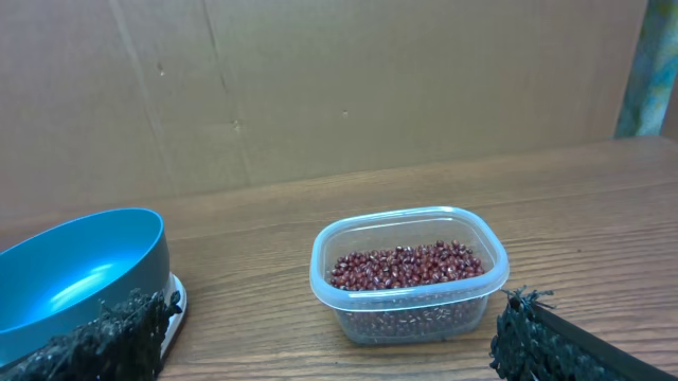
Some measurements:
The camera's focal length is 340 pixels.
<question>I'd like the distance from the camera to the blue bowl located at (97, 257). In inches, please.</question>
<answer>14.7</answer>
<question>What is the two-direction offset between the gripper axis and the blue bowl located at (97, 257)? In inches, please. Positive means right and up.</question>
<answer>[-10.3, -6.0]</answer>
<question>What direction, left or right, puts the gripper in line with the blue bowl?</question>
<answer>left</answer>
